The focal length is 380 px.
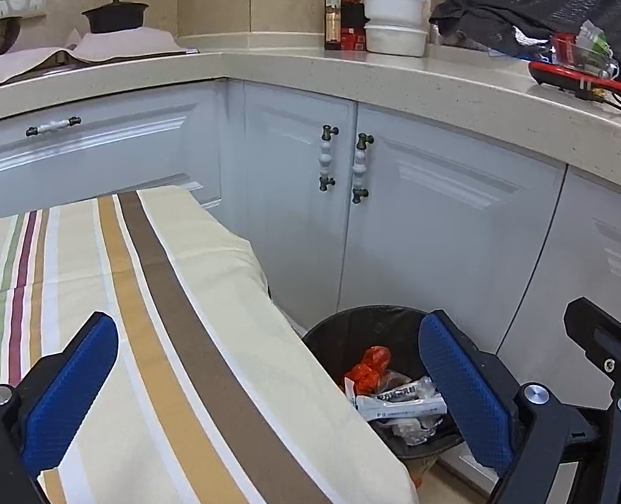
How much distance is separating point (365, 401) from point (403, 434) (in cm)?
7.4

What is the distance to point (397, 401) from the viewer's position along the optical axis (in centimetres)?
53.8

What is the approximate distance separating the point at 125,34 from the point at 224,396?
89.4 cm

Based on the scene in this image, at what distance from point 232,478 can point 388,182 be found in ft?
1.593

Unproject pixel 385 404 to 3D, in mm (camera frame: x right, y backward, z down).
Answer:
(107, -488, 214)

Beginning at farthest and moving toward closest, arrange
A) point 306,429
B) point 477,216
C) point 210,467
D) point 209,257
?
1. point 477,216
2. point 209,257
3. point 306,429
4. point 210,467

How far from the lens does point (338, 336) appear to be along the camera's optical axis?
55.9 centimetres

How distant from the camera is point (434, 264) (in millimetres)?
559

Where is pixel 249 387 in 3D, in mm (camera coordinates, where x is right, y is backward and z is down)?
(-39, -242, 92)

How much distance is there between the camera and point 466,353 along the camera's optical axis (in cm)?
9.3

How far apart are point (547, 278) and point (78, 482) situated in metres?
0.519

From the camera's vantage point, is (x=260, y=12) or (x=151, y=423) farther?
(x=260, y=12)

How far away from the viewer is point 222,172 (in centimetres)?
91.4

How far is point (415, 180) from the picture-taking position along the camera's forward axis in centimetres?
53.5

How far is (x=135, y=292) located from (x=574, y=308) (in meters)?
0.326

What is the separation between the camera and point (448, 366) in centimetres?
9.8

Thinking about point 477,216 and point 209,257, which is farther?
point 477,216

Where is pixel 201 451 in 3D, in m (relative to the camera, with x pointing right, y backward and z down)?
(-0.061, -0.195, 0.121)

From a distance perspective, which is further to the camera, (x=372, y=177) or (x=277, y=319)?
(x=372, y=177)

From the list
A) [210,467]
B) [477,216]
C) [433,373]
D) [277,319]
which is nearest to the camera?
[433,373]

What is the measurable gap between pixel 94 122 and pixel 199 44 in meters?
0.555

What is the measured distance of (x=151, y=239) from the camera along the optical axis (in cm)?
39.4

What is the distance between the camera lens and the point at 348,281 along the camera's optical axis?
0.727 meters
